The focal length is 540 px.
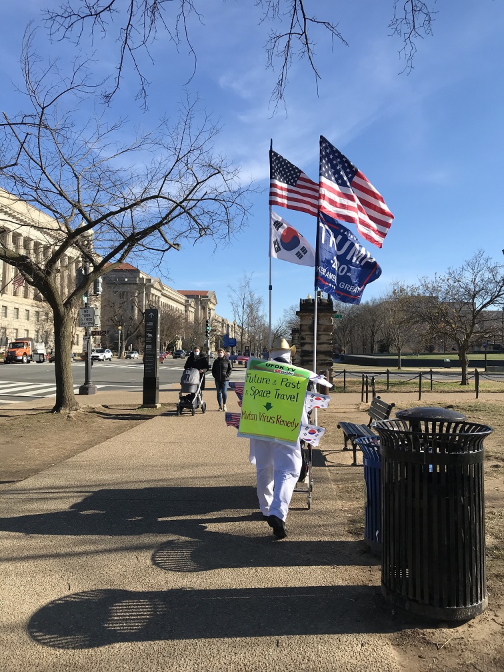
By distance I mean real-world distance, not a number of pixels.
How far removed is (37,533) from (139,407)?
36.9 feet

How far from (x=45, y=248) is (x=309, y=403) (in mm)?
10056

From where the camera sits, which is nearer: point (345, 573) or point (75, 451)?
point (345, 573)

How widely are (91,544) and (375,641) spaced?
2643mm

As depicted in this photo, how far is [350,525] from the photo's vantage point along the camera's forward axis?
5227 mm

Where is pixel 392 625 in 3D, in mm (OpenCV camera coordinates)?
(862, 1775, 3312)

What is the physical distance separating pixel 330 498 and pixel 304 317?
51.9 ft

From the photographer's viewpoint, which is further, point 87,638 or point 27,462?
point 27,462

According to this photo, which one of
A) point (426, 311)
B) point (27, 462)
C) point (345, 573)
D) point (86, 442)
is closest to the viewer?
point (345, 573)

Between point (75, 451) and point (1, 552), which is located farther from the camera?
point (75, 451)

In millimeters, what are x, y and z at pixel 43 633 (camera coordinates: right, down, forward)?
(-1254, 1782, 3236)

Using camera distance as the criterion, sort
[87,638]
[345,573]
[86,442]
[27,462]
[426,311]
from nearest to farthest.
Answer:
[87,638], [345,573], [27,462], [86,442], [426,311]

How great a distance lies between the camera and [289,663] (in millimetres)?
2889

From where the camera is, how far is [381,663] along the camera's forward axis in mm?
2873

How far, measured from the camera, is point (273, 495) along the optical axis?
4910 mm

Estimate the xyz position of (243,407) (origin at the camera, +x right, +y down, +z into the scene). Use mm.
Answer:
(-90, 708, 5375)

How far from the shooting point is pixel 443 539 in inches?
131

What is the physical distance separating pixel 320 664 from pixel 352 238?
6.51m

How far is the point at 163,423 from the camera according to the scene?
40.4ft

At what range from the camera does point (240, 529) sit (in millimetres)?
5125

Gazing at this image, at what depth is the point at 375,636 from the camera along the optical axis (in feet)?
10.4

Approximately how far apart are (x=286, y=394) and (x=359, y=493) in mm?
2052

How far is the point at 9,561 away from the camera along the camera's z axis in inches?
170
